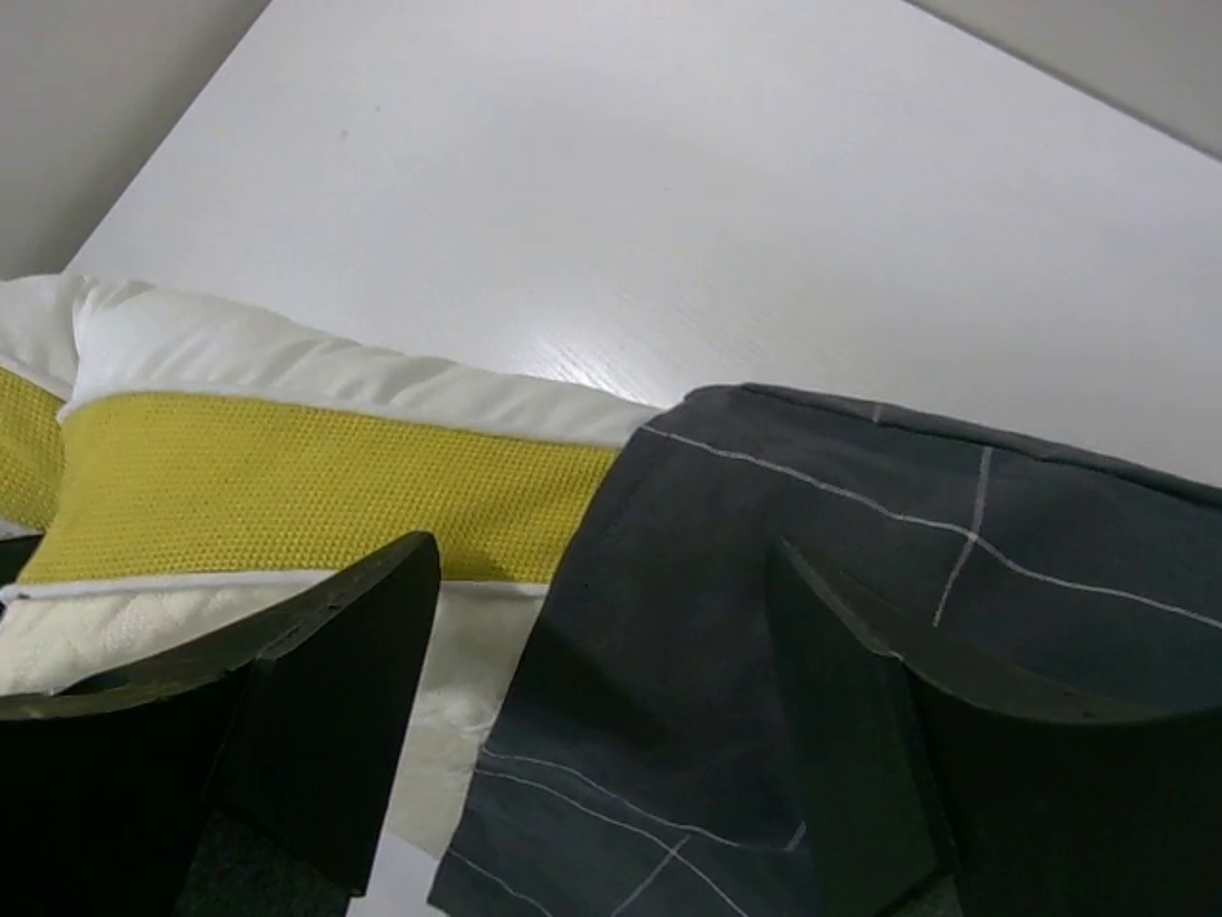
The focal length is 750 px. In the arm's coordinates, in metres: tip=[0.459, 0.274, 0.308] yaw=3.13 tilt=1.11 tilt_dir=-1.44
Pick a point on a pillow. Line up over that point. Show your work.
Pillow: at (249, 449)
Going straight down, the gripper lands at: (616, 561)
Gap right in the image ≈ -0.085 m
Gap up in the image ≈ 0.026 m
Image right, in the arm's axes = (cos(yaw), sin(yaw)) = (cos(3.13), sin(3.13)) = (-1.000, 0.012)
Image up, in the arm's axes = (-sin(yaw), cos(yaw)) = (-0.012, -1.000)
Move = gap right · image right + gap up · image up = -0.085 · (-1.000, 0.012) + 0.026 · (-0.012, -1.000) = (0.085, -0.027) m
Goal = tip + move = (0.459, 0.274) + (0.085, -0.027) = (0.544, 0.247) m
Distance to move = √(0.085² + (-0.027)²) = 0.089 m
Lined up to begin with (within 0.02 m)? 0.089 ≥ 0.02, so no
